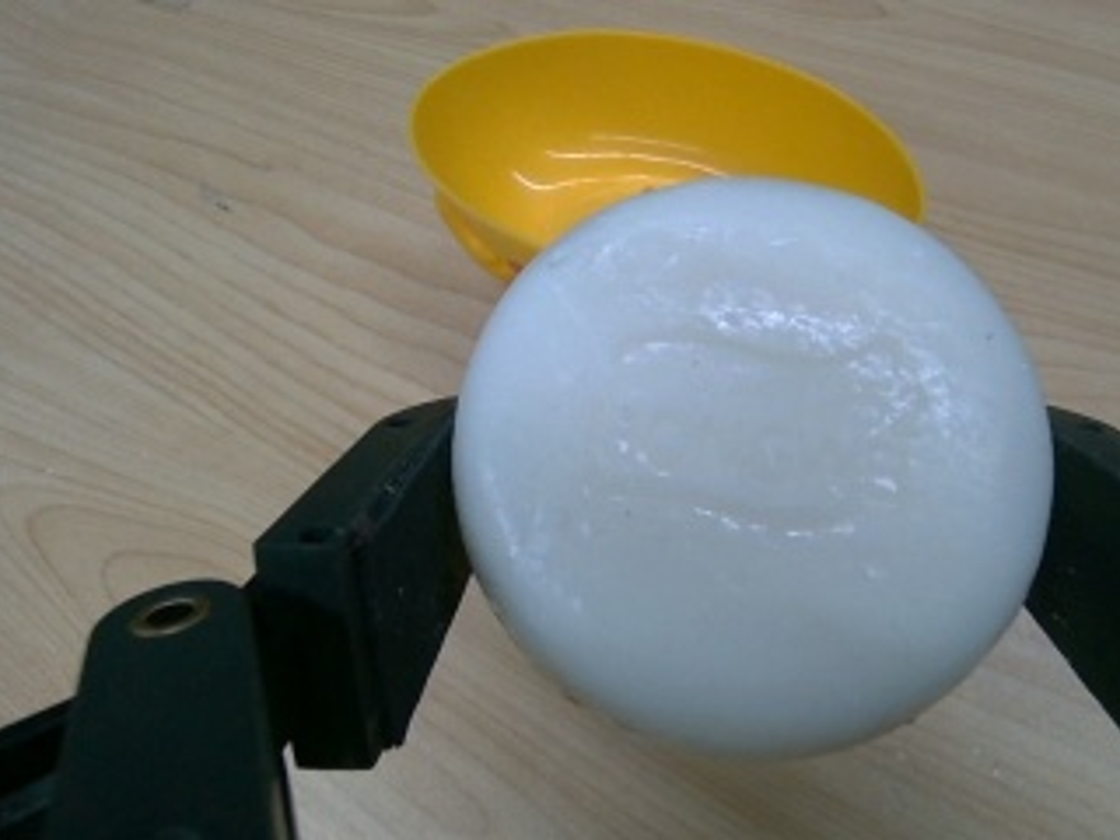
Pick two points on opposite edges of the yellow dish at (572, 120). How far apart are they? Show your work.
True size ~ 10.5 cm
Opposite edges: (429, 171), (862, 108)
Apparent size = sqrt((862 - 429)**2 + (171 - 108)**2) = 438 px
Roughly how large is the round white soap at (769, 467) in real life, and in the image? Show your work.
True size ~ 6.0 cm
Opposite edges: (456, 467), (1048, 467)
Apparent size = 1048 - 456 = 592 px
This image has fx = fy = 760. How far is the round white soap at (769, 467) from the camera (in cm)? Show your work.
Distance from the camera = focal length * true size / apparent size = 760 * 6.0 / 592 = 7.7 cm
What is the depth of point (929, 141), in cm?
24.9
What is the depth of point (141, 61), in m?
0.30
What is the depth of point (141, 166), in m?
0.27
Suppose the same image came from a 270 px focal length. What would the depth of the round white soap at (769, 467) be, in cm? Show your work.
Distance from the camera = focal length * true size / apparent size = 270 * 6.0 / 592 = 2.7 cm
